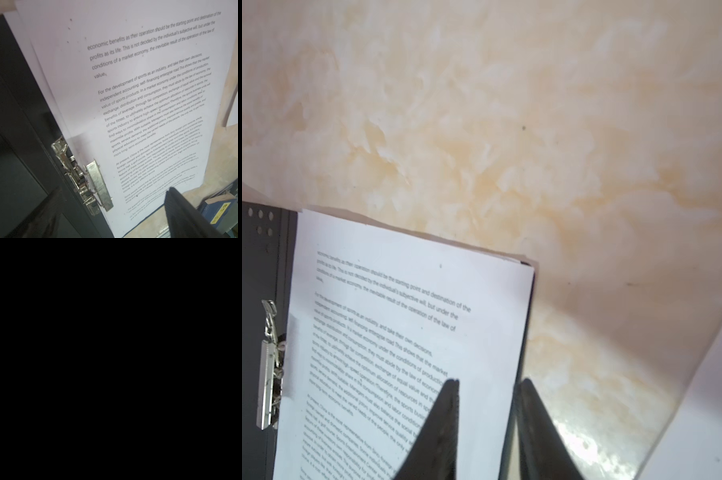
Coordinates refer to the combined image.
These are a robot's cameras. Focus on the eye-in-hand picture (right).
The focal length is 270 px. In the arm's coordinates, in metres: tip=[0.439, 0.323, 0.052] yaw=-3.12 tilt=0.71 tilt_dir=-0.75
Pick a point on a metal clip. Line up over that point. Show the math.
Metal clip: pixel (270, 374)
Going straight down, the gripper lands at: (528, 351)
Offset right in the image: about -0.217 m
Offset up in the image: about -0.051 m
Image right, in the arm's axes = (cos(yaw), sin(yaw)) = (cos(-3.12), sin(-3.12)) = (-1.000, -0.022)
Image up, in the arm's axes = (-sin(yaw), cos(yaw)) = (0.022, -1.000)
Move = offset right * image right + offset up * image up = -0.217 * (-1.000, -0.022) + (-0.051) * (0.022, -1.000) = (0.216, 0.056) m
Goal = tip + move = (0.439, 0.323) + (0.216, 0.056) = (0.655, 0.379) m
Distance to move = sqrt(0.216^2 + 0.056^2) = 0.223 m
Lined up to begin with (within 0.02 m)? 0.223 >= 0.02, so no
